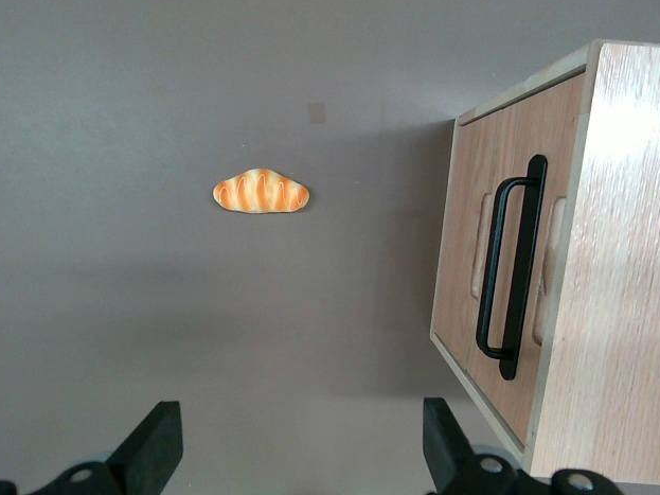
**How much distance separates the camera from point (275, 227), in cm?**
It's 62.5 centimetres away.

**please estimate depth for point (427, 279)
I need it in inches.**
Roughly 25.1 inches from the viewpoint.

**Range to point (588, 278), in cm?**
Depth: 30.3 centimetres.

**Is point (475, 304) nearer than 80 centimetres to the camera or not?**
yes

